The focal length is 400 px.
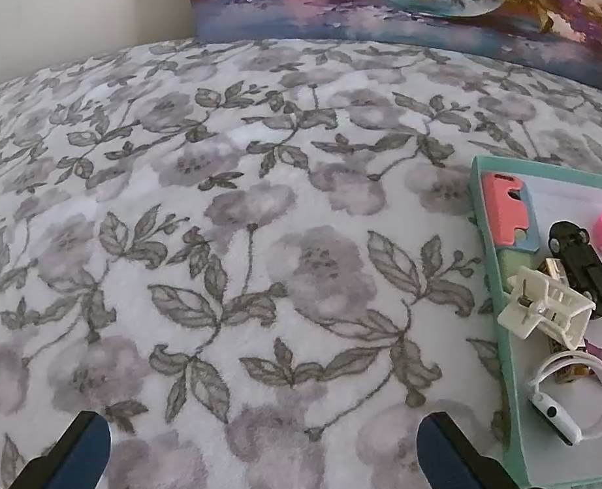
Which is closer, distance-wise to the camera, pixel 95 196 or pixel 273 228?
pixel 273 228

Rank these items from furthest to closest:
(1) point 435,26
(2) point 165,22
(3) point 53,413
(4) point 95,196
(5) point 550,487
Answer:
(2) point 165,22 > (1) point 435,26 > (4) point 95,196 > (3) point 53,413 > (5) point 550,487

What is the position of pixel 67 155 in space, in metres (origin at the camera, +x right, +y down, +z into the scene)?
(-0.249, -0.106, 0.378)

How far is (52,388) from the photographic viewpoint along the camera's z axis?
22.2cm

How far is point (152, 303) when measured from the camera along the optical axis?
259 millimetres

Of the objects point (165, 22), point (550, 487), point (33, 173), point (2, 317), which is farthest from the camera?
point (165, 22)

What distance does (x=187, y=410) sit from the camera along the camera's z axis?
8.38 inches

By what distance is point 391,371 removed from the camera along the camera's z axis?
0.730 ft

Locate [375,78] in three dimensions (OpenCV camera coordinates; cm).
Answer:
(8.3, -18.2, 40.7)

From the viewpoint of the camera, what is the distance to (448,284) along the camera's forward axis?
0.839 ft

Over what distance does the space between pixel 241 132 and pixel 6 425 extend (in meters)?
0.315

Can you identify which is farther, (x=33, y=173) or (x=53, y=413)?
(x=33, y=173)

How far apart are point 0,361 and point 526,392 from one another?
0.371 meters

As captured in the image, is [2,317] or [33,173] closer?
[2,317]

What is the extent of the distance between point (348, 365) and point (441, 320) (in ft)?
0.220

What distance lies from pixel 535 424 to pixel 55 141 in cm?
52.8

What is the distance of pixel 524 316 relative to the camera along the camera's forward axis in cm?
19.2

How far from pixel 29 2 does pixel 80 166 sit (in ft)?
1.475

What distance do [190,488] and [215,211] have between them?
0.200 meters

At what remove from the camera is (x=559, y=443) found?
18.3 cm

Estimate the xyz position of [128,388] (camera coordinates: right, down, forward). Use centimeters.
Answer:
(-10.8, 8.8, 22.2)

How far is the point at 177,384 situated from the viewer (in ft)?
0.733

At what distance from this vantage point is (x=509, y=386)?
0.191 metres
